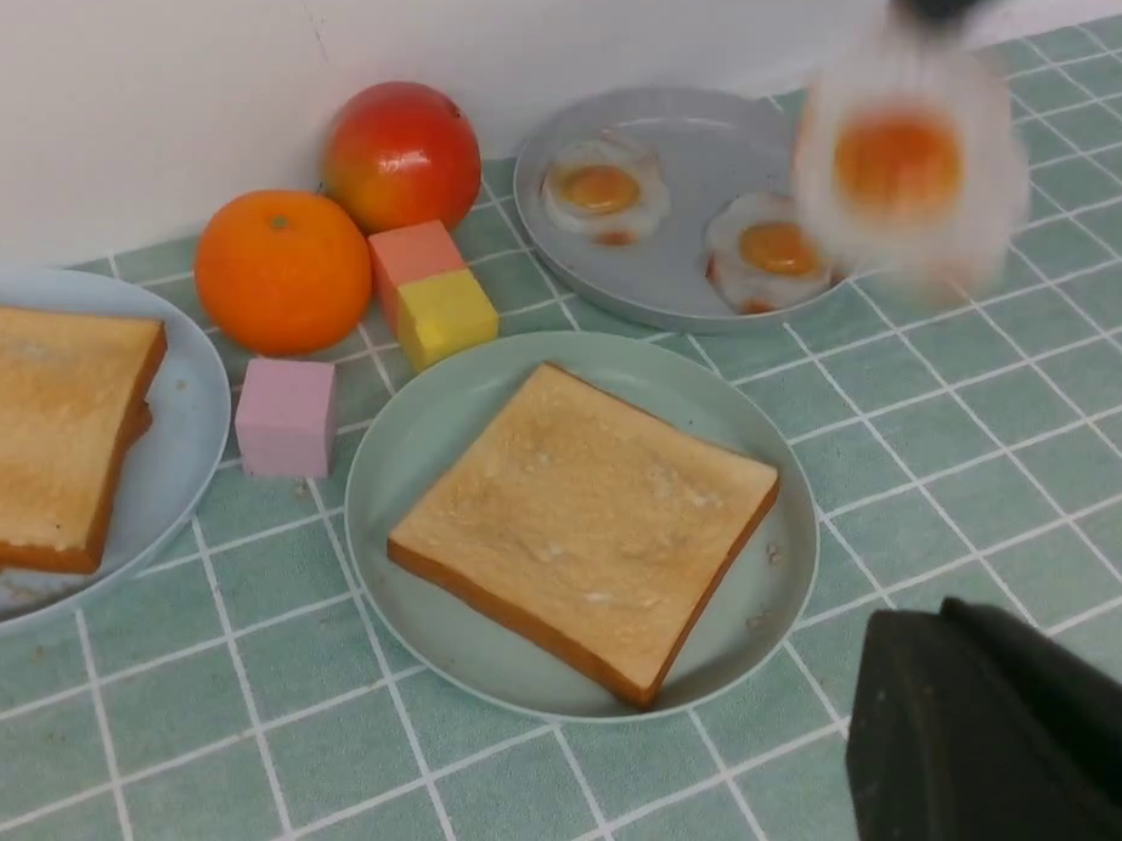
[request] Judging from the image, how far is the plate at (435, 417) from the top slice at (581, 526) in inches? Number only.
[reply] 4
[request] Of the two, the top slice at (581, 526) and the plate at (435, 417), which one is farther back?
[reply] plate
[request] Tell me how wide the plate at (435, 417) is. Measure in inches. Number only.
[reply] 7
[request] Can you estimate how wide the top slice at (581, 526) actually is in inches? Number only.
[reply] 4
